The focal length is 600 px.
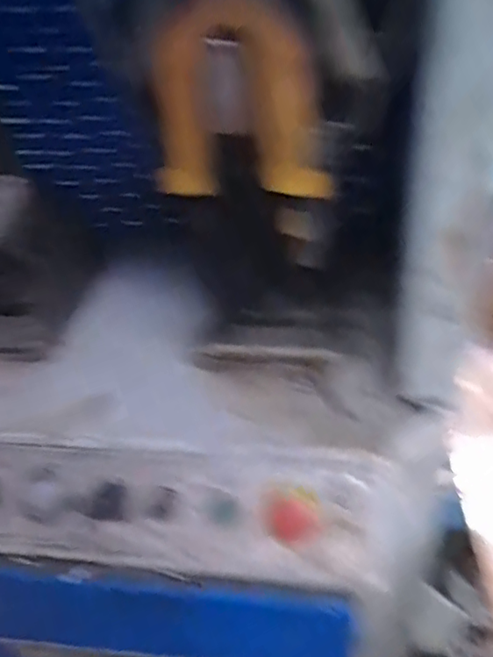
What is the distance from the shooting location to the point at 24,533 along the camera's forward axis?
628mm

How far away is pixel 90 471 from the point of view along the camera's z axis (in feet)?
2.064

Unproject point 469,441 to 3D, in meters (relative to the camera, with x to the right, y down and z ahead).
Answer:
(0.323, 0.164, 0.859)

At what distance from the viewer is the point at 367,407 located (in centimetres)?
63.2

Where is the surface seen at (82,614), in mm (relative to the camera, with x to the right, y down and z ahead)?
(-194, 340, 712)

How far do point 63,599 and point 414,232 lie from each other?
21.50 inches

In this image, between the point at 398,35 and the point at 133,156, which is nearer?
the point at 398,35

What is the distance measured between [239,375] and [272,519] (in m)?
0.179

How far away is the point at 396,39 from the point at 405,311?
0.799ft

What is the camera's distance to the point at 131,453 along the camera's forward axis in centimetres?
63.3

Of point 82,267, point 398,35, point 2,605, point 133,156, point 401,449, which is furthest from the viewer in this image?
point 133,156

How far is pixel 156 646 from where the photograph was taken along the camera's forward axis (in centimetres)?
75.4

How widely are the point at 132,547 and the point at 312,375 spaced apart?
26.5 cm

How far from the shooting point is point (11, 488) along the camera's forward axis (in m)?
0.631

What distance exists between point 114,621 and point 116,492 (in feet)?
0.675

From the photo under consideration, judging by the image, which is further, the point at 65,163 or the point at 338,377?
the point at 65,163

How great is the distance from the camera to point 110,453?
0.636m

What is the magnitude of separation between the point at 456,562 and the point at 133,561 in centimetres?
62.7

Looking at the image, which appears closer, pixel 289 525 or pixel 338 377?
pixel 289 525

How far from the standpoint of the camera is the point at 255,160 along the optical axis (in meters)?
0.565

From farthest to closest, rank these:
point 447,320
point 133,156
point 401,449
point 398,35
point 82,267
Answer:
point 133,156 → point 82,267 → point 401,449 → point 447,320 → point 398,35

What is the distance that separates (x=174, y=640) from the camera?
28.99 inches

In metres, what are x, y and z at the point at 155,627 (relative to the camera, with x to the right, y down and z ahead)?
(-0.107, 0.354, 0.709)
